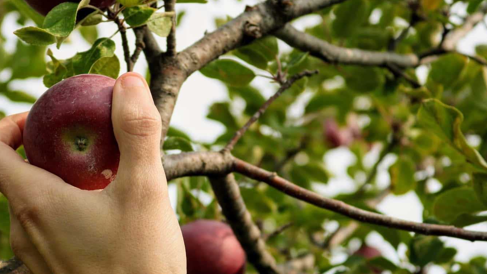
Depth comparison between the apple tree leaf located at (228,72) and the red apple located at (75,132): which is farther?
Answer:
the apple tree leaf
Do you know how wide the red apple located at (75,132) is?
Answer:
68 mm
